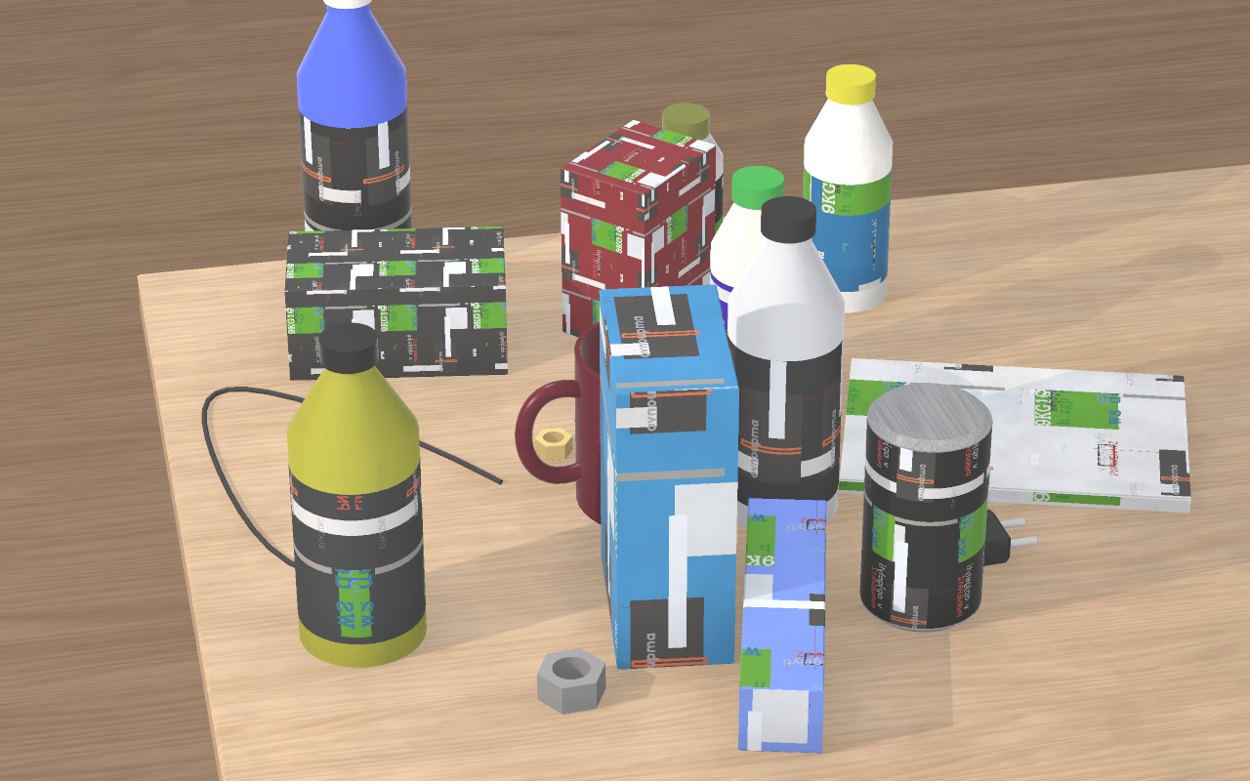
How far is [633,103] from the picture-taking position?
4307mm

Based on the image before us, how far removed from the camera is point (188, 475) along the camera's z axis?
1.99m

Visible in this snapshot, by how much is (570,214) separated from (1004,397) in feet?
0.93

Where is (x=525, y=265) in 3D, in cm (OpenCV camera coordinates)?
(-6.3, -8.0, 220.4)

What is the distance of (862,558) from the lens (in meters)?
1.86

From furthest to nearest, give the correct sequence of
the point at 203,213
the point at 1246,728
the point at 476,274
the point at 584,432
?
the point at 203,213
the point at 476,274
the point at 584,432
the point at 1246,728

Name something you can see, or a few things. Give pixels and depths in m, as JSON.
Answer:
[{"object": "book", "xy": [1052, 431], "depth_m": 2.012}, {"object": "can", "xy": [925, 506], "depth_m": 1.809}]

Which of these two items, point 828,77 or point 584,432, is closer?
point 584,432

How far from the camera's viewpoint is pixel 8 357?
377.9cm

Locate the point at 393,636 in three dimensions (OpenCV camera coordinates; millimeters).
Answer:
(-123, 130, 1825)

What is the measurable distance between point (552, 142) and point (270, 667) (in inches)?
95.79

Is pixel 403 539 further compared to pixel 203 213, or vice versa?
pixel 203 213

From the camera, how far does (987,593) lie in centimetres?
188.8

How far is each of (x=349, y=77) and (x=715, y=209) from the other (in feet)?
0.84

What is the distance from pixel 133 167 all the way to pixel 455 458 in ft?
7.35

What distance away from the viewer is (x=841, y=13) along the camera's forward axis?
4534 millimetres

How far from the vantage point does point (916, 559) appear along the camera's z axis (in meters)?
1.83

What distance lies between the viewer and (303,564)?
1.81m
